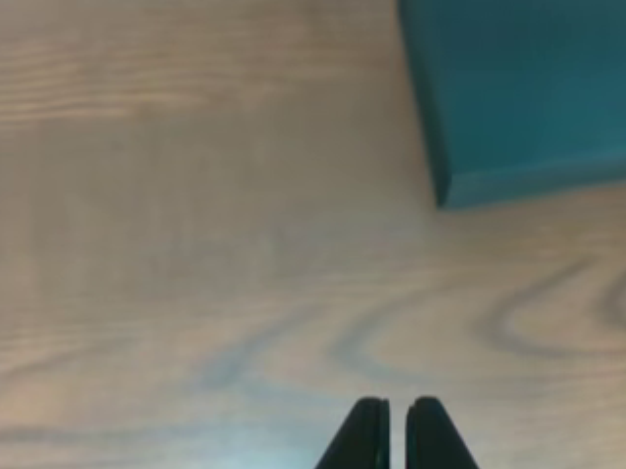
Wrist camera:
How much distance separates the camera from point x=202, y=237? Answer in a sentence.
It's roughly 51 cm from the lens.
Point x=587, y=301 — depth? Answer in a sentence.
The depth is 48 cm.
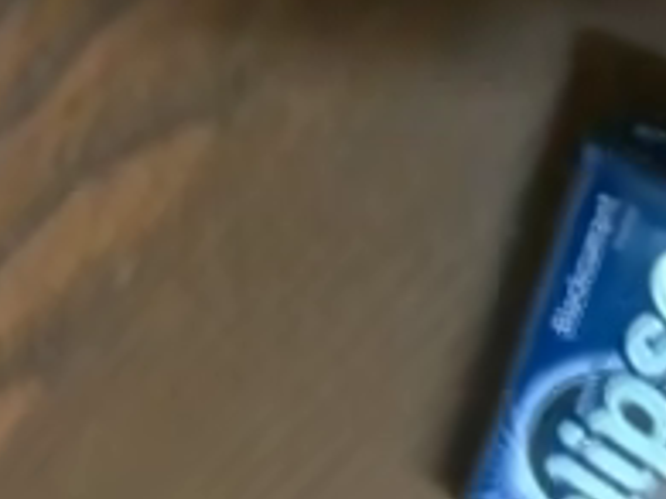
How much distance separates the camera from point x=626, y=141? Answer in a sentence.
It's roughly 14 cm from the lens.
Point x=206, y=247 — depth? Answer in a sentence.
The depth is 18 cm.
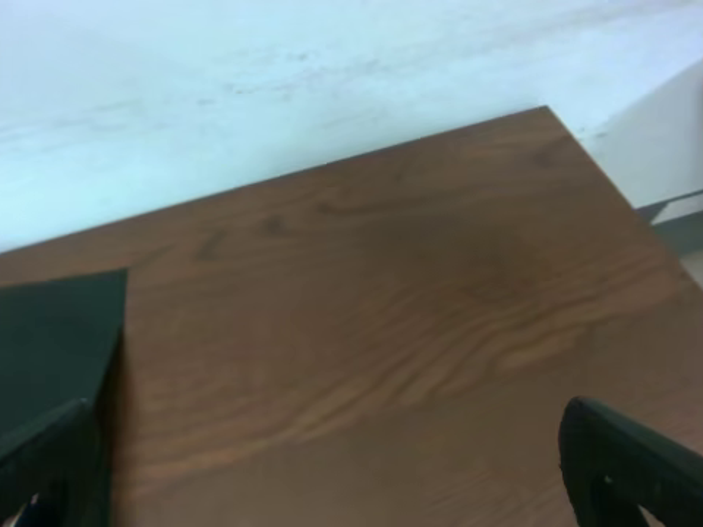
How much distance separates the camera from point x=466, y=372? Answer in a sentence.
It's roughly 52 cm from the lens.
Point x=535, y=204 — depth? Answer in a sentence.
The depth is 64 cm.
